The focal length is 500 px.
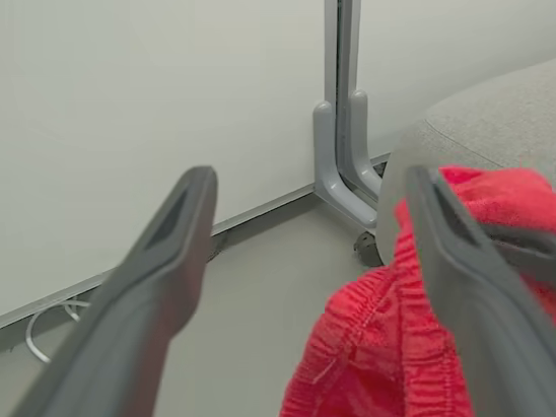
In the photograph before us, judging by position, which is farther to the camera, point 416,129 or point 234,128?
point 234,128

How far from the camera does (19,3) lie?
0.539 metres

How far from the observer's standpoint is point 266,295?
0.827 meters

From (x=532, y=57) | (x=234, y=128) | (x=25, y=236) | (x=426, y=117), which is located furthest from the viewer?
(x=532, y=57)

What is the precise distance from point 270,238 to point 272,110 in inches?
10.04

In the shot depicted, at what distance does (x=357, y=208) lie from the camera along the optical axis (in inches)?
34.86

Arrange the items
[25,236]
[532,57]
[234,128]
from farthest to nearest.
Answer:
[532,57]
[234,128]
[25,236]

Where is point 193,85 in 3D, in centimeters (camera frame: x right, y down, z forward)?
(-11.8, -17.4, 69.7)

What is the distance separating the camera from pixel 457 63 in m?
0.959

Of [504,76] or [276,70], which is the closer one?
[504,76]

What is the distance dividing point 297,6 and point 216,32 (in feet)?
0.448

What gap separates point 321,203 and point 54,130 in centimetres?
52.7

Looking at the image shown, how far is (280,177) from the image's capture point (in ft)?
2.872

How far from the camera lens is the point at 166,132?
71.3 cm

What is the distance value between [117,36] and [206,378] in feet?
1.535

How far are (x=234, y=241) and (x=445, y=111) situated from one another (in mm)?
483

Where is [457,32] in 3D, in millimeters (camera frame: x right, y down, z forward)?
(354, -345, 913)

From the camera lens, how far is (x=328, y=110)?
2.782 feet

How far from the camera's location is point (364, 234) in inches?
34.13

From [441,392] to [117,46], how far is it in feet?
1.909

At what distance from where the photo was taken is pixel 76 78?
0.612 metres

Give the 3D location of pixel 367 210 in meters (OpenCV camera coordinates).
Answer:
(0.162, 0.003, 0.878)

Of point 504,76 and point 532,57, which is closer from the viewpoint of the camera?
point 504,76
